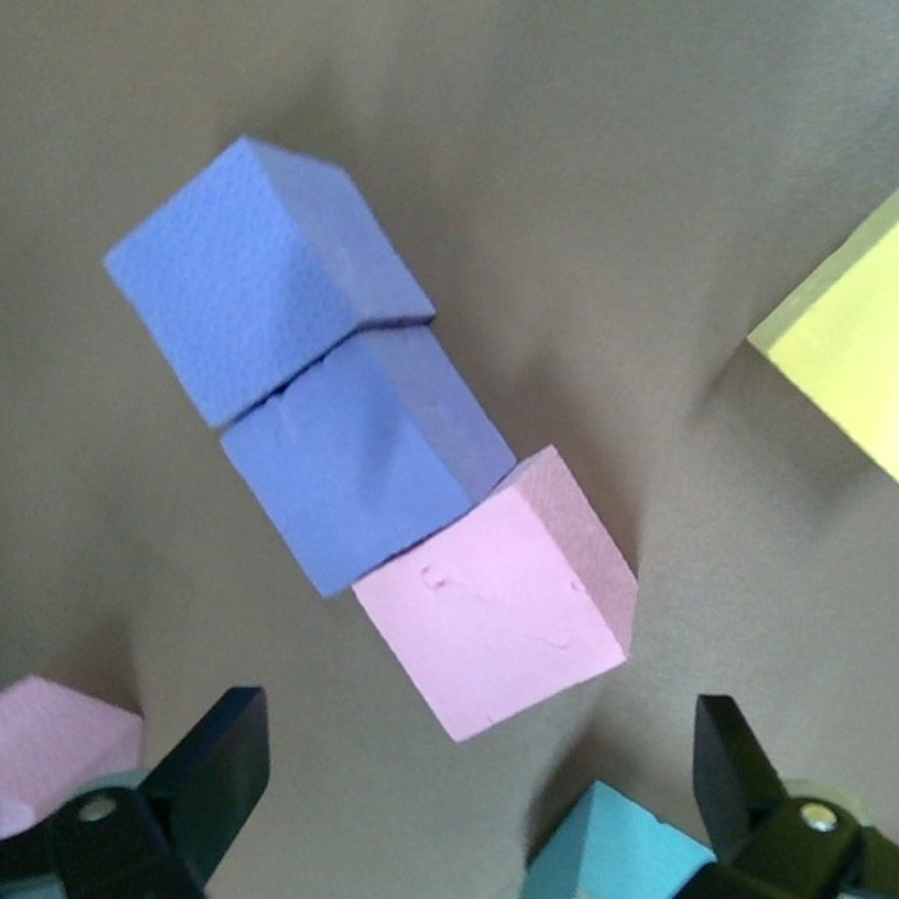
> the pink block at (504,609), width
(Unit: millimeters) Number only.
80
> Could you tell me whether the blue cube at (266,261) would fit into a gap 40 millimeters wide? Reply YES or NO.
NO
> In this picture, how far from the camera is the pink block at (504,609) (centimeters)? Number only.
21.1
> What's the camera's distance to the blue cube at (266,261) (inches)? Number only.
7.9
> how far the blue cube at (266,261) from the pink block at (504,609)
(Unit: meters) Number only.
0.119
